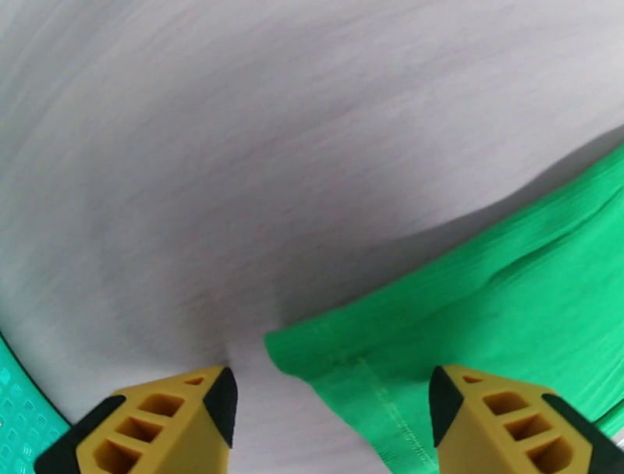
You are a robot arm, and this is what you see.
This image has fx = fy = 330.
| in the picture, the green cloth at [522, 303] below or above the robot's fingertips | above |
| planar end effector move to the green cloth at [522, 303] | 0.060 meters right and 0.025 meters up |
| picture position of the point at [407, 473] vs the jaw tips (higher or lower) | lower |
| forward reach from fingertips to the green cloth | 0.008 meters |
